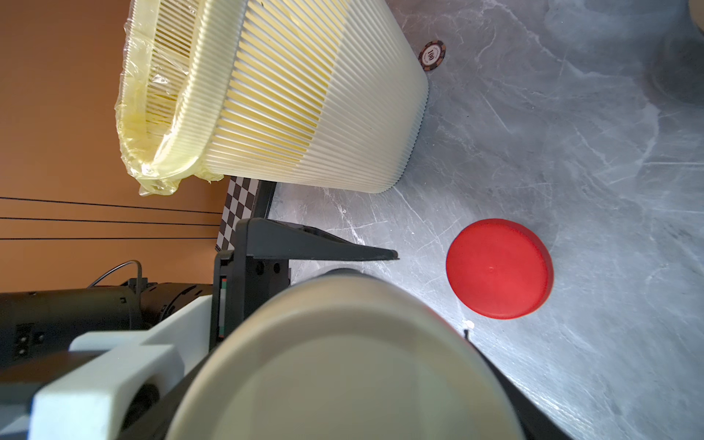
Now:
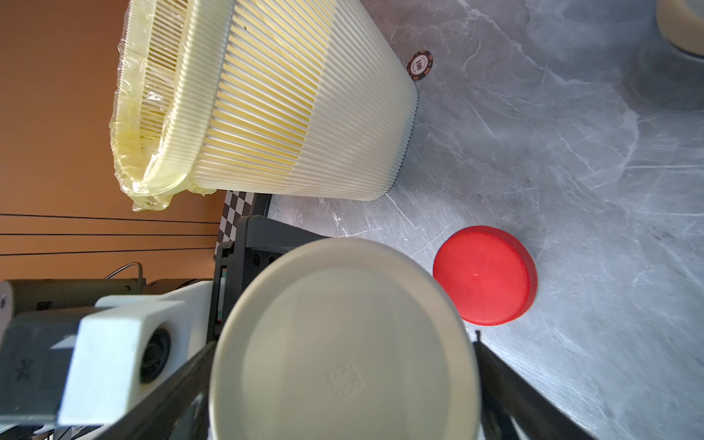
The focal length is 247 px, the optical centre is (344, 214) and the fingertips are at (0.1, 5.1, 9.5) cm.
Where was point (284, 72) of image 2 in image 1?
[299, 53]
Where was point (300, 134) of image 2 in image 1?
[312, 120]
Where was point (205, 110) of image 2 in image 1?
[219, 90]
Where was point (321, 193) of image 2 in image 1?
[327, 183]
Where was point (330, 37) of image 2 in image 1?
[346, 20]
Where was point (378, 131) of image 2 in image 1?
[389, 122]
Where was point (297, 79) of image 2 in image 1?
[312, 62]
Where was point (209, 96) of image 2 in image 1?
[224, 75]
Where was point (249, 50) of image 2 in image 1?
[265, 28]
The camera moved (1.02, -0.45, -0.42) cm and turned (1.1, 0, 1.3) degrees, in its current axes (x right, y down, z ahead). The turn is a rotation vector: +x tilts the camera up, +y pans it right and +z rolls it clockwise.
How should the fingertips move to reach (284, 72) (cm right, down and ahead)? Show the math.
In image 1: (299, 53)
Lens distortion: small
Without the rotation = (299, 53) rotated by (-1.1, 0, -1.3) degrees = (296, 61)
Disparity in x = 296 - 284 = 12 px
Pixels from centre = 296 - 344 = -48 px
Depth = (focal length * move right - pixels from centre * move ahead) / disparity = (247 * 1.02 - (-48) * (-0.42)) / 12 = (251.94 - 20.16) / 12 = 231.78 / 12 = 19.3 cm
Right of the camera ≈ -4.7 cm
Down from the camera ≈ -10.4 cm
Offset = (right, down, depth) - fingertips = (-4.7, -10.4, 19.3) - (0.1, 5.1, 9.5) = (-4.8, -15.5, 9.8) cm
Between the fingers? no
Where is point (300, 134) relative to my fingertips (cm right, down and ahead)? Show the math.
In image 1: (312, 120)
Lens distortion: small, but non-square pixels can throw off triangulation
Depth ≈ 21.6 cm
Right of the camera ≈ -3.9 cm
Down from the camera ≈ -6.5 cm
Offset = (right, down, depth) - fingertips = (-3.9, -6.5, 21.6) - (0.1, 5.1, 9.5) = (-4.0, -11.6, 12.1) cm
Between the fingers? no
